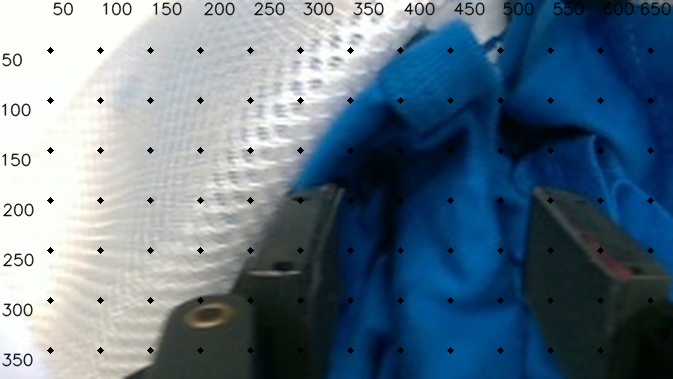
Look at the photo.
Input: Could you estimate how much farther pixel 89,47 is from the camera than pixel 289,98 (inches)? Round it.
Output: 5
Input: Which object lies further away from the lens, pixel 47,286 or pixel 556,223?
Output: pixel 47,286
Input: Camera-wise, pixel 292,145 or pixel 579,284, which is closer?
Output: pixel 579,284
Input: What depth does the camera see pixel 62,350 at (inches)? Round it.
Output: 7
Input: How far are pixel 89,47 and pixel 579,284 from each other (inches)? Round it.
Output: 9
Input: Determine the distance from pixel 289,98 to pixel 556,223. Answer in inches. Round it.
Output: 2
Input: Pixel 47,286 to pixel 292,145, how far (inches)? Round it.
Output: 5
